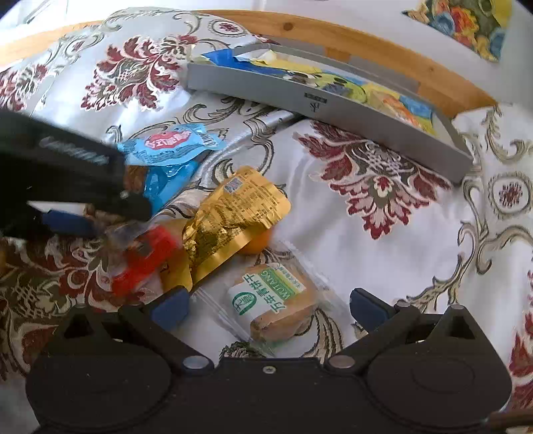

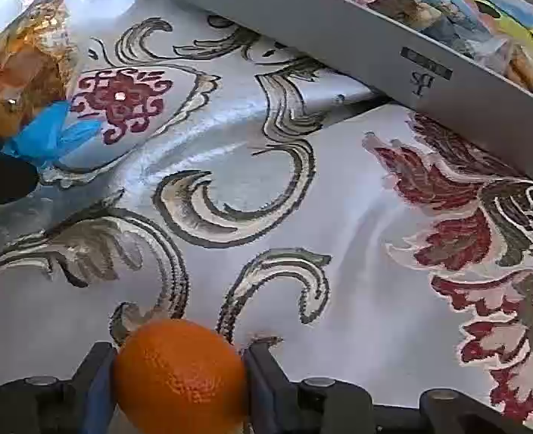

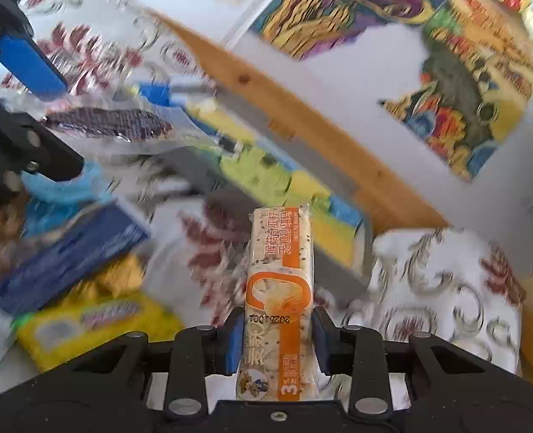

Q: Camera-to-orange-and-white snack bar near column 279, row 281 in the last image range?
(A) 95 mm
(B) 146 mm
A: (B)
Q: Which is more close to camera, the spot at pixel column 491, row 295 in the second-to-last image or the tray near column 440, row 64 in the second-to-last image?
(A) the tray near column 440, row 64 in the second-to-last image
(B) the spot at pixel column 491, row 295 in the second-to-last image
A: (B)
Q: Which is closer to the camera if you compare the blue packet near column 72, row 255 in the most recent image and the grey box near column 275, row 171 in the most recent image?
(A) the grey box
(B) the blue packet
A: (B)
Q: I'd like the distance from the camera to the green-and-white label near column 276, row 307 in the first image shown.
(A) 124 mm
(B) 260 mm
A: (A)
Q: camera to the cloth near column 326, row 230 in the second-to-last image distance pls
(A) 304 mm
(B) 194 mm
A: (B)
